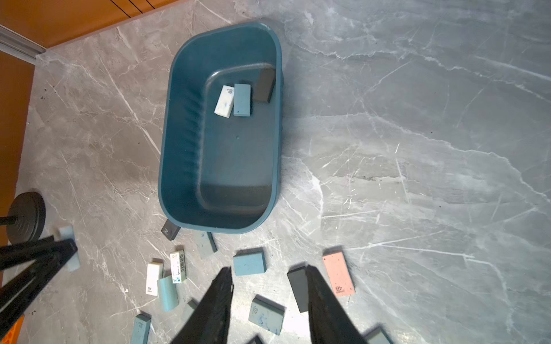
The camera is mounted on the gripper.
For the light blue eraser @ (165, 285), the stationary target, which direction must the pink eraser @ (333, 261) be moved horizontally in the image? Left.
If the gripper wants to steer clear of the grey eraser @ (295, 275), which way should it move laterally? Left.
Using the pink eraser @ (333, 261) as the anchor, say whether the grey-blue eraser @ (242, 96) is right or left of it in the image. Left.
Is the grey-blue eraser @ (242, 96) down or up from the light blue eraser @ (165, 285), going by the image? Up.
